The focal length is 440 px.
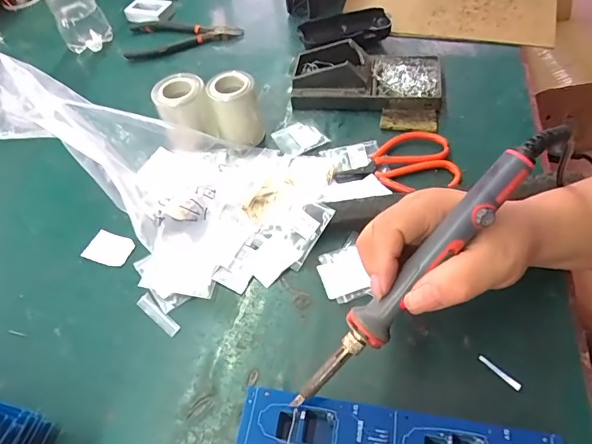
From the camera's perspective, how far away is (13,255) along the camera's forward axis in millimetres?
407

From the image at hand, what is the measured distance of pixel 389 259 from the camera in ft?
0.84

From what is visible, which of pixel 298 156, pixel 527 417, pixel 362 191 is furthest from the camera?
pixel 298 156

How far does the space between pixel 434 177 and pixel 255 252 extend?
183 mm

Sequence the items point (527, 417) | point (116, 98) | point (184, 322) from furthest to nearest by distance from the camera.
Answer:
point (116, 98) → point (184, 322) → point (527, 417)

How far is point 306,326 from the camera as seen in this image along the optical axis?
1.106 feet

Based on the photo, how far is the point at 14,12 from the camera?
0.69m

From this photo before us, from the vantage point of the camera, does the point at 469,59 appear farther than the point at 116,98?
No

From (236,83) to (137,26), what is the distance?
283 mm

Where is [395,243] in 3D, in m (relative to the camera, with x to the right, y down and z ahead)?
(0.057, 0.013, 0.254)

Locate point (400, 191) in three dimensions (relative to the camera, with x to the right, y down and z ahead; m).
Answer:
(0.095, -0.028, 0.400)

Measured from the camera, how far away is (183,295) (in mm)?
357

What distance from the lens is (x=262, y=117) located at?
1.546 ft

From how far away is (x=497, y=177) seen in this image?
0.795ft

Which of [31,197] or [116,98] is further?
[116,98]

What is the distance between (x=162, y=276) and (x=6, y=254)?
0.532 feet

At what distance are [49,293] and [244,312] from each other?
0.567 ft

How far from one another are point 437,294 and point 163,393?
0.674 feet

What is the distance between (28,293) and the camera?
37.9 cm

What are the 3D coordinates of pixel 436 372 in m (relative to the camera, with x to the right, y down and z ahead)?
(0.100, 0.107, 0.314)

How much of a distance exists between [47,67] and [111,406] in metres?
0.51

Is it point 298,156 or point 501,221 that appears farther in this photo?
point 298,156

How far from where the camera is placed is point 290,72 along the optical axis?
535 millimetres
